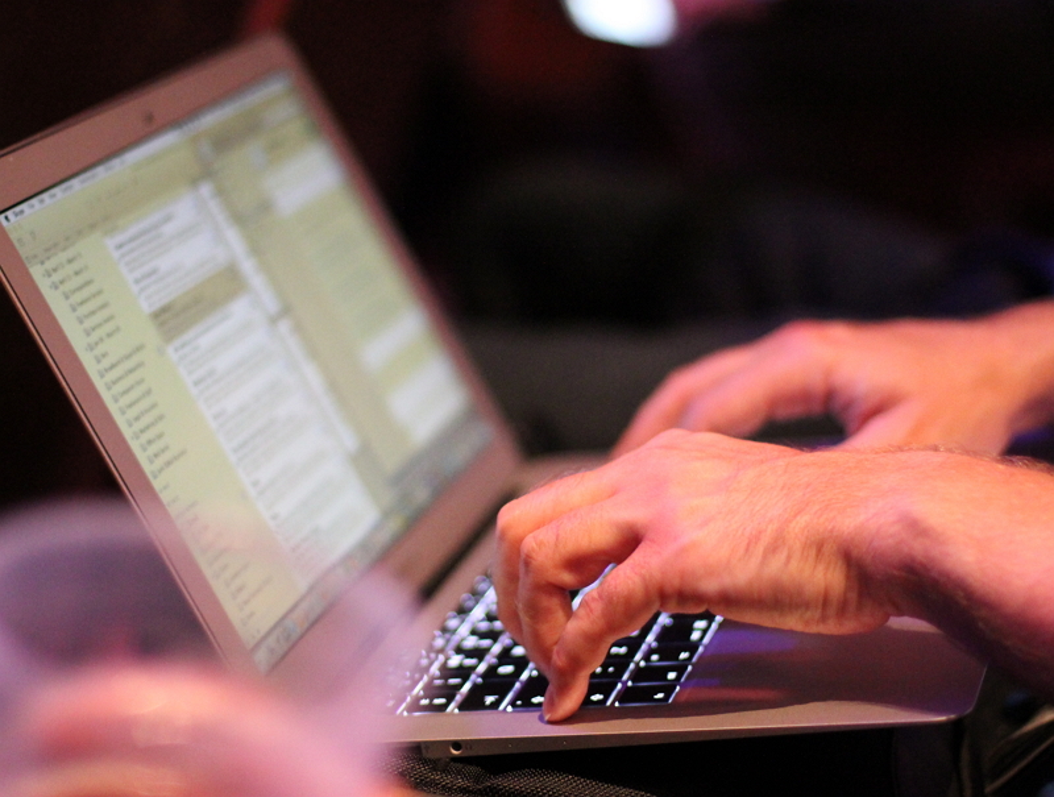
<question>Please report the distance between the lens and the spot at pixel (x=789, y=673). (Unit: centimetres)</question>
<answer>50.3</answer>
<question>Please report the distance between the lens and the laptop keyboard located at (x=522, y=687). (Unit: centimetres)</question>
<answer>52.1</answer>
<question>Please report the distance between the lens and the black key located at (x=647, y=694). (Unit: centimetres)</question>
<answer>50.5</answer>
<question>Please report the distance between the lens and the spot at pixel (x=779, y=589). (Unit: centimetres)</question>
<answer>47.3</answer>
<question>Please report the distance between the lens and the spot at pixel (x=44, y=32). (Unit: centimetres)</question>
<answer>64.9</answer>
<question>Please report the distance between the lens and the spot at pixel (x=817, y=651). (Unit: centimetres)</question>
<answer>51.1</answer>
